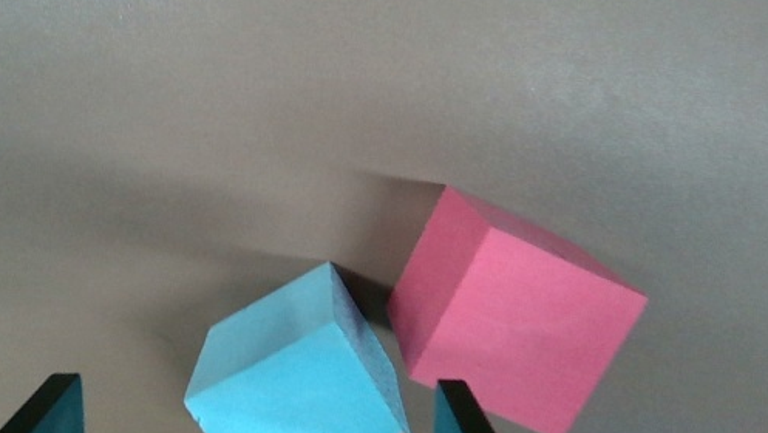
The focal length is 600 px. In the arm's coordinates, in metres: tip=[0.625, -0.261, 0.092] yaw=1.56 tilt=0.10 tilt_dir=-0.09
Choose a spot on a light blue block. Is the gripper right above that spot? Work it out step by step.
Light blue block: at (295, 392)
Where the gripper would land: (270, 315)
Gap right in the picture ≈ 0.009 m
Gap up in the picture ≈ -0.018 m
Picture right, in the arm's axes = (cos(yaw), sin(yaw)) = (cos(1.56), sin(1.56)) = (0.011, 1.000)
Picture up, in the arm's axes = (-sin(yaw), cos(yaw)) = (-1.000, 0.011)
Move = gap right × picture right + gap up × picture up = 0.009 × (0.011, 1.000) + (-0.018) × (-1.000, 0.011) = (0.018, 0.009) m
Goal = tip + move = (0.625, -0.261) + (0.018, 0.009) = (0.643, -0.252) m
Length of the move = √(0.018² + 0.009²) = 0.02012 m
Lined up (within 0.02 m)? 0.02012 ≥ 0.02, so no
